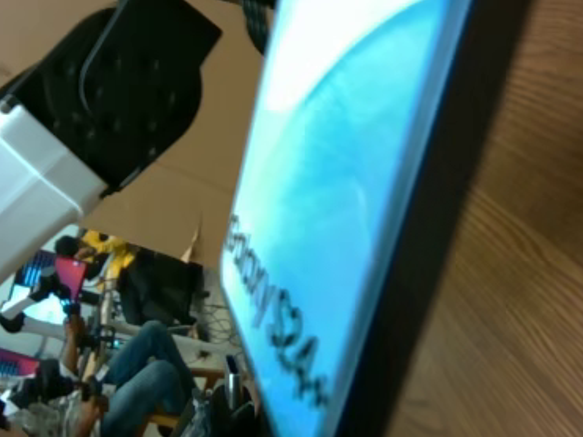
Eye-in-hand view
Query: What's the planar correction from the current tool axis to the phone at column 396, row 32 in metres? Digits only. Use signs: + is right and up.
Result: (0.016, 0.069)
Query: Estimate depth: the phone at column 396, row 32. Use metres. Digits only.
Result: 0.055
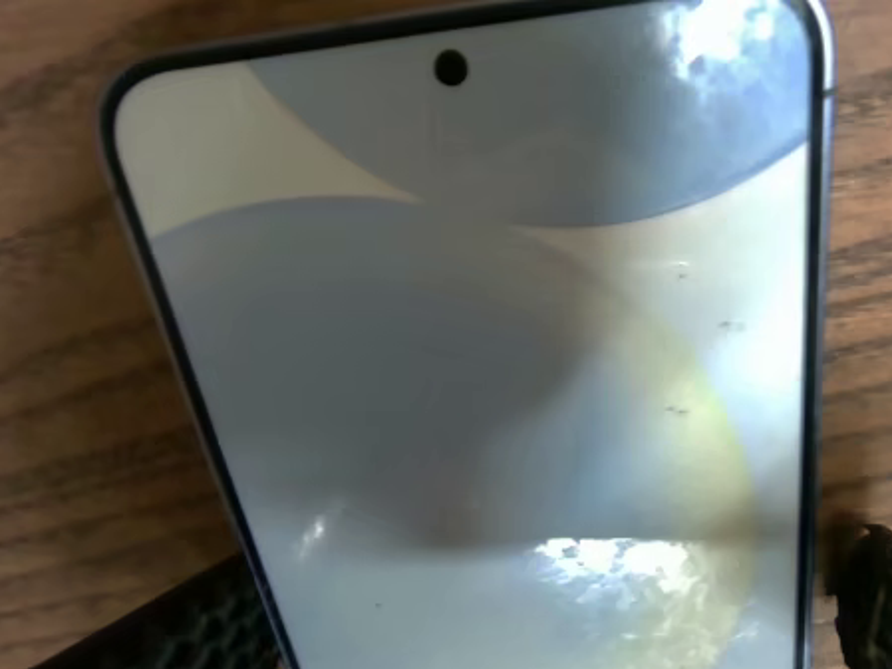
Query: What's the planar correction from the current tool axis to the phone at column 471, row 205 in metres? Digits only. Use signs: + is right and up.
Result: (-0.006, 0.057)
Query: Estimate depth: the phone. Use metres. Digits only.
Result: 0.066
